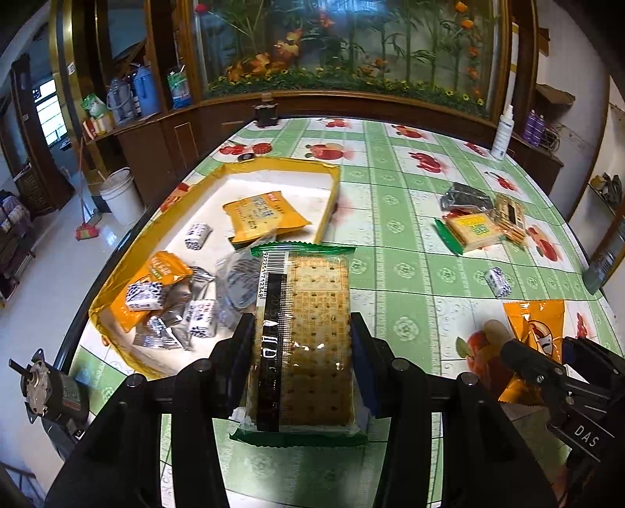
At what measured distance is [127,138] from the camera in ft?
3.71

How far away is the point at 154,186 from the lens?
4.643 ft

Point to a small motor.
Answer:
(51, 387)

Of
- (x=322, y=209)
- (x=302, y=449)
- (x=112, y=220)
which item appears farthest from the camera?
(x=112, y=220)

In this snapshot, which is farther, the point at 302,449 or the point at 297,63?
the point at 297,63

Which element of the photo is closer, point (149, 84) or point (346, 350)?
point (346, 350)

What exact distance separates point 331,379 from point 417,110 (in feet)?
4.55

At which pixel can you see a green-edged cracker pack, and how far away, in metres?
(309, 336), 0.105 metres

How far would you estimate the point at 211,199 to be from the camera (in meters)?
0.33

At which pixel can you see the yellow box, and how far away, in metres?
(332, 197), 0.251 metres

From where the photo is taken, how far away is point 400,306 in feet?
0.68

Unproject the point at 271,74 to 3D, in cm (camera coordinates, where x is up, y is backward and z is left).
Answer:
(99.2, -103.1, 16.0)

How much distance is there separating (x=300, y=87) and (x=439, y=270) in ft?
4.14

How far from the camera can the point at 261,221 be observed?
0.806 feet

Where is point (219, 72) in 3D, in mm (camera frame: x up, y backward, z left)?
(1085, -1052, 479)

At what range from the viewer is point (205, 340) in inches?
7.37

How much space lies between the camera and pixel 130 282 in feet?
0.66

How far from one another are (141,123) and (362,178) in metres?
1.46

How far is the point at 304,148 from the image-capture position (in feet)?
1.47

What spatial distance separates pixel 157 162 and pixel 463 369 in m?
1.70
